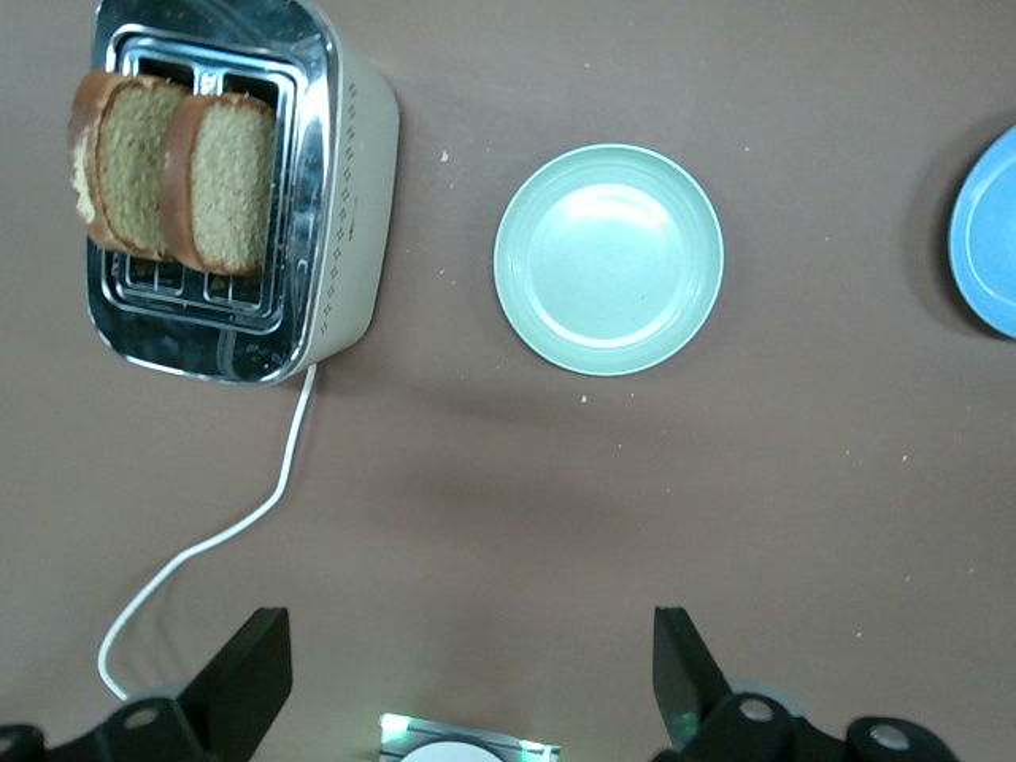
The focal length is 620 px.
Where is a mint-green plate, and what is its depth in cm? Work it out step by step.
Pixel: (608, 250)
Endpoints: (608, 145), (608, 375)
Apparent size = 375 − 145 = 230 px
Real size ≈ 19.9 cm
Depth = focal length × real size / apparent size = 620 × 19.9 / 230 = 53.6 cm
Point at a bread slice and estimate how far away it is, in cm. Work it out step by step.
Pixel: (219, 138)
Endpoints: (210, 272), (223, 96)
Apparent size = √((223 − 210)² + (272 − 96)²) = 176 px
Real size ≈ 10.0 cm
Depth = focal length × real size / apparent size = 620 × 10.0 / 176 = 35.2 cm
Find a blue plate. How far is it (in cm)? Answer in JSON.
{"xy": [981, 234], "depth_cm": 53.1}
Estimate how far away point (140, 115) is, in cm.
35.4
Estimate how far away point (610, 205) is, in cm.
54.0
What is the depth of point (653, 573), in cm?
62.4
